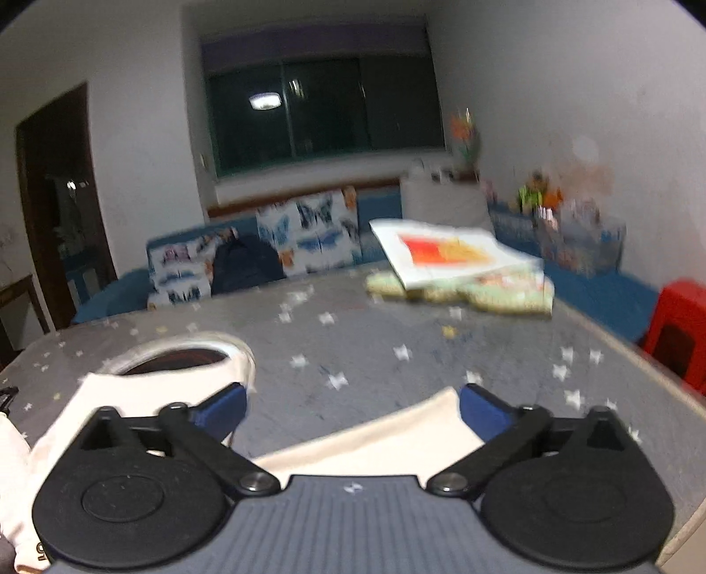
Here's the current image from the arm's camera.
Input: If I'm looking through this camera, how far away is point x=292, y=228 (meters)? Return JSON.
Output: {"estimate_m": 1.9}
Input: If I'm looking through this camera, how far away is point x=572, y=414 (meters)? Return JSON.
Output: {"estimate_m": 0.2}
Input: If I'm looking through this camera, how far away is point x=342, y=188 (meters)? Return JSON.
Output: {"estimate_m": 2.4}
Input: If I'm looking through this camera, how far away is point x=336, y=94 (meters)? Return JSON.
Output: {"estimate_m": 2.5}
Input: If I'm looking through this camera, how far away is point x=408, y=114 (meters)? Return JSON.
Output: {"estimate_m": 2.7}
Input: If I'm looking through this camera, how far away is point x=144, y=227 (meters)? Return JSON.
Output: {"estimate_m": 1.9}
